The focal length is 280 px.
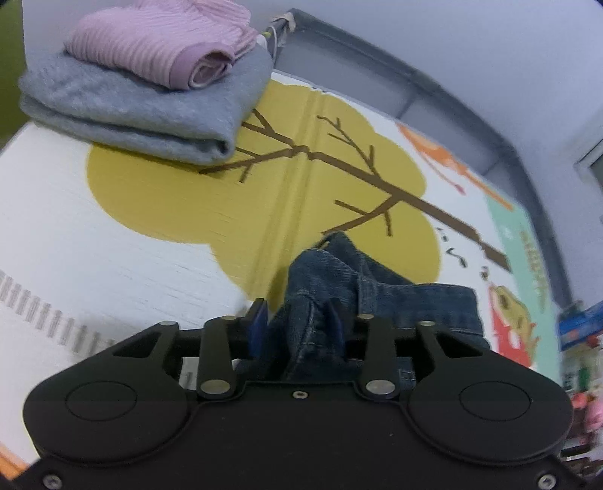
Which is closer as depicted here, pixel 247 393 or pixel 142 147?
pixel 247 393

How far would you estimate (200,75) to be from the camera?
0.19 m

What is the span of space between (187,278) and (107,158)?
12.6 centimetres

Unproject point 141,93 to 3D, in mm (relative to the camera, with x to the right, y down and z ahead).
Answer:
(-124, -120, 178)

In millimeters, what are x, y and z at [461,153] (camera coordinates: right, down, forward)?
(947, -524, 1397)

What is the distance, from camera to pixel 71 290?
13.9 centimetres

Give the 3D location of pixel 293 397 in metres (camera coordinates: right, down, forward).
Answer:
(-0.001, 0.034, 0.056)

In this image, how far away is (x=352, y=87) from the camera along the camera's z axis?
1.22m

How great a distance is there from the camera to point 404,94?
1204mm

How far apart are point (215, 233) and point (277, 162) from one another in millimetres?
100

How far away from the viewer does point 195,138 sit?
0.19 meters

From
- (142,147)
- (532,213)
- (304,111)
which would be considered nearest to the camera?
(142,147)

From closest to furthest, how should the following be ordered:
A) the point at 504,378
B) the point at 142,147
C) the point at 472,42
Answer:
1. the point at 504,378
2. the point at 142,147
3. the point at 472,42

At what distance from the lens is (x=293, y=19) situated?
0.94 meters

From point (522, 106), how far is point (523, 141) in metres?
0.24

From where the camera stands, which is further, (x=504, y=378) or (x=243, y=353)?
(x=243, y=353)

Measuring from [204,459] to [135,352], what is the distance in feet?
0.14

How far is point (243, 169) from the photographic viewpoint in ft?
0.78

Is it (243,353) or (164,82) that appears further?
(164,82)

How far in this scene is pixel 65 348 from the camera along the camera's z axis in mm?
121

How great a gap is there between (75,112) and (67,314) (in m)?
0.16

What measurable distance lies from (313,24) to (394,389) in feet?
4.50

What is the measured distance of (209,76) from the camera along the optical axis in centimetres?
20.5
